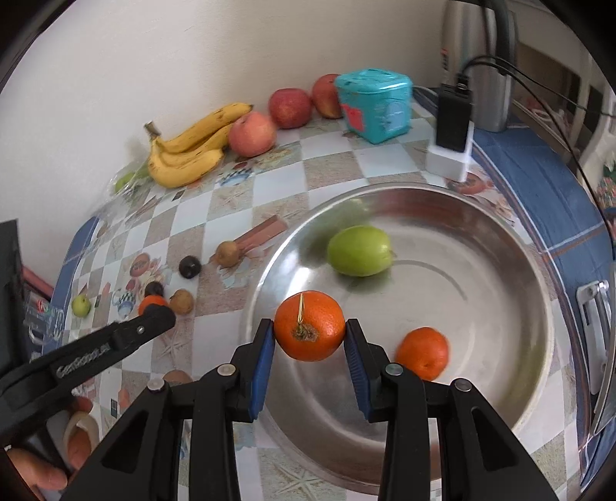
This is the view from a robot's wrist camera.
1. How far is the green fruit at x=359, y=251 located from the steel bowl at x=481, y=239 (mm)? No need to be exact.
About 111 millimeters.
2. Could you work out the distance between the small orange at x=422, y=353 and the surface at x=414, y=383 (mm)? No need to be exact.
Estimated: 64 millimeters.
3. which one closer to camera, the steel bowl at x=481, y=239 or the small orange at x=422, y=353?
Going with the small orange.
